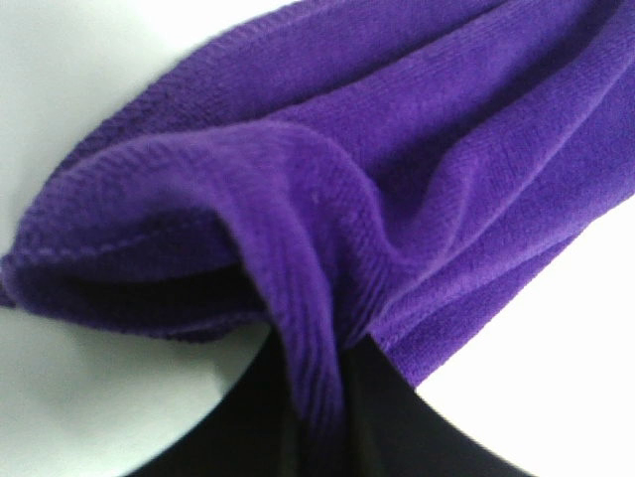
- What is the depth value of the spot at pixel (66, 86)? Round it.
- Approximately 10 cm.
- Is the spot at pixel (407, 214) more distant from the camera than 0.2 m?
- No.
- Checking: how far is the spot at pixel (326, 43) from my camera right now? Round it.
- I'd say 13 cm.
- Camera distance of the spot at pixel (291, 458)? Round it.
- It's roughly 6 cm from the lens.
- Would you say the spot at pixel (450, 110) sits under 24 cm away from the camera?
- Yes.
